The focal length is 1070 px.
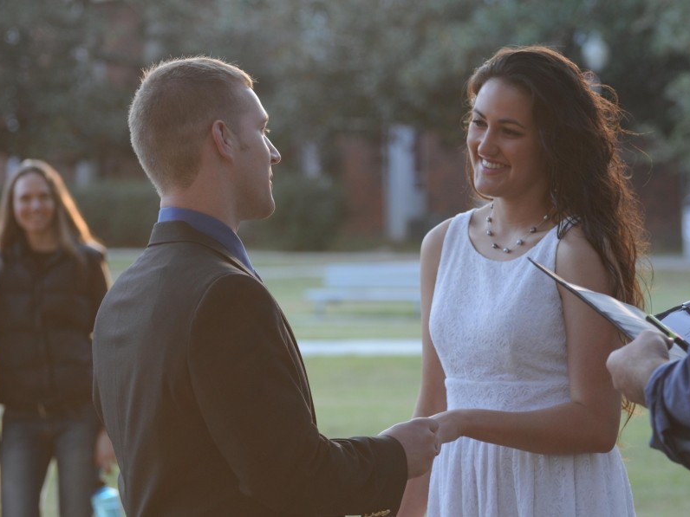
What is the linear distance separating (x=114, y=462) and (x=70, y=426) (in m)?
0.73

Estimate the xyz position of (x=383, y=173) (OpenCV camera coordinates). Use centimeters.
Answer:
(131, -288, 3634)

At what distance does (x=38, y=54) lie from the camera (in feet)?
112

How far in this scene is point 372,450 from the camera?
2336mm

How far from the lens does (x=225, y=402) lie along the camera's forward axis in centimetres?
212

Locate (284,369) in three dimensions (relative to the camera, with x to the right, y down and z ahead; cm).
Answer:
(-12, 22, 216)

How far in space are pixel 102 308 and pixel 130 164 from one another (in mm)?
37468

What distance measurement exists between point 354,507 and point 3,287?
3.66m

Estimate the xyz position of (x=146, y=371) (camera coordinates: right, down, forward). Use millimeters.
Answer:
(-411, 234, 2224)

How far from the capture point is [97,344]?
2459 millimetres

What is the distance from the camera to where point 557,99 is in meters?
2.98

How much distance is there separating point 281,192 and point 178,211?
2998 cm

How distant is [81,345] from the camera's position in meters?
5.45

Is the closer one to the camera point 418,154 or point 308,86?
point 308,86

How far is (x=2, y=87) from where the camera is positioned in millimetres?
33704

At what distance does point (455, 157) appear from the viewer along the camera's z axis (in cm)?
3541

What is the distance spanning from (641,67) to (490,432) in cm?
2711

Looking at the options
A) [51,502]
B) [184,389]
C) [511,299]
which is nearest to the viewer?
[184,389]

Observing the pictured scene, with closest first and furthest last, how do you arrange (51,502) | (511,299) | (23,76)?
(511,299) < (51,502) < (23,76)

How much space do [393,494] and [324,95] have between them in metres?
29.0

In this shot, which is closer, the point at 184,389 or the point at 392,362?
the point at 184,389

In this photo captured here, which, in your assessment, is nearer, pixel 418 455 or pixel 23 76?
pixel 418 455

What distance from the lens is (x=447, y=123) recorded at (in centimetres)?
2923
